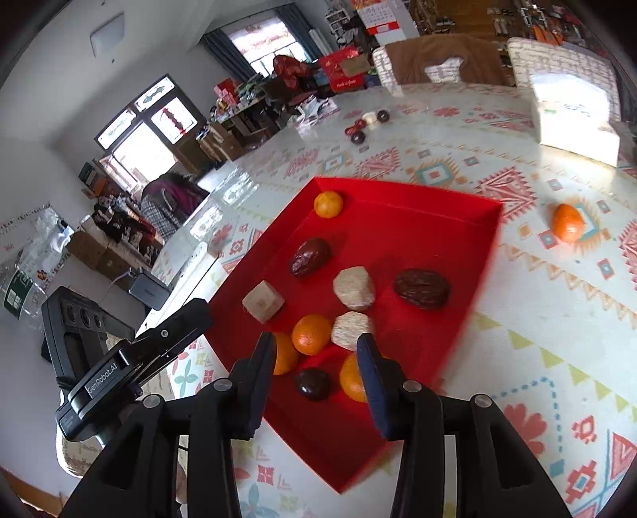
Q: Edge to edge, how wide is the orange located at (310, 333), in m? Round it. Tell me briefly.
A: A grasp on the orange located at (310, 333) requires a jaw opening of about 0.03m.
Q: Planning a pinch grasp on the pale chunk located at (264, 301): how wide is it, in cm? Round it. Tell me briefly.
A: The true width of the pale chunk located at (264, 301) is 3cm.
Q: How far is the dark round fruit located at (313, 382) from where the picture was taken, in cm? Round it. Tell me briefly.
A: The dark round fruit located at (313, 382) appears at a camera distance of 16cm.
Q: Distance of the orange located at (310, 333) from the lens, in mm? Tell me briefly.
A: The camera sees the orange located at (310, 333) at a depth of 179mm.
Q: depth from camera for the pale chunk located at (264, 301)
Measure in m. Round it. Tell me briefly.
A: The pale chunk located at (264, 301) is at a depth of 0.22m.
